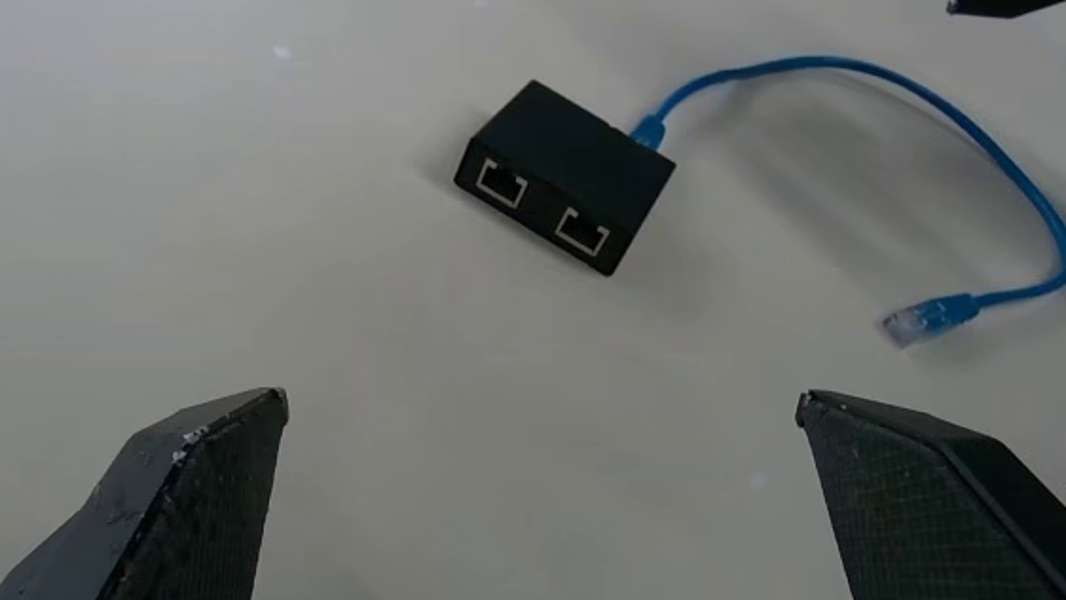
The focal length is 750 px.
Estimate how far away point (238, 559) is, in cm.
8.3
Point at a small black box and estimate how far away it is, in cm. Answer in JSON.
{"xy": [547, 164], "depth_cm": 20.4}
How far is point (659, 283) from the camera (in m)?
0.211
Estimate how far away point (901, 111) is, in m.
0.310
